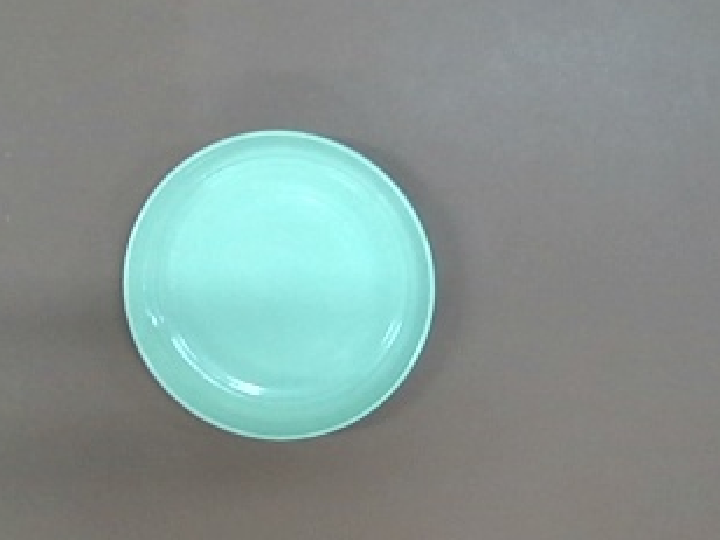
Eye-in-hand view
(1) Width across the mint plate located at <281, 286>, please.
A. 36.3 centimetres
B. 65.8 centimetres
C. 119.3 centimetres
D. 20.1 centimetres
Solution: D
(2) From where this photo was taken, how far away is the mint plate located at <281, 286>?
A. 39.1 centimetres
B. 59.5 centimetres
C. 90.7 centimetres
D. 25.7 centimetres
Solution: B
